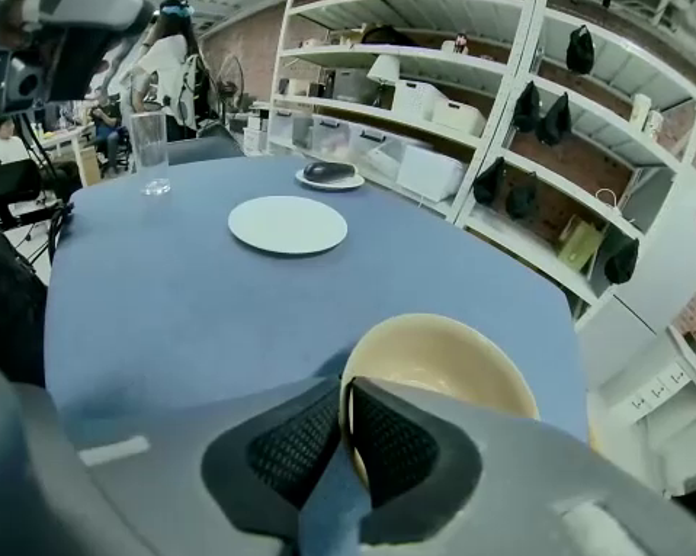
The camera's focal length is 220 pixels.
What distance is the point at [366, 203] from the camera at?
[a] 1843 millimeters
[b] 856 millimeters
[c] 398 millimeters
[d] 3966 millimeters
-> [c]
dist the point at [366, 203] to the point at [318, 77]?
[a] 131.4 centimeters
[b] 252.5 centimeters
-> [b]
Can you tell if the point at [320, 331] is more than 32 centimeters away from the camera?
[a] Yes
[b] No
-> [b]
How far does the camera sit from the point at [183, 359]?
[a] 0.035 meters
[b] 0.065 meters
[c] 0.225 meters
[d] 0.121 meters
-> [d]
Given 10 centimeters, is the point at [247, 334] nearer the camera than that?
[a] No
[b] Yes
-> [a]
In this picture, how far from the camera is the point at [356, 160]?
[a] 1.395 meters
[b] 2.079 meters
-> [a]
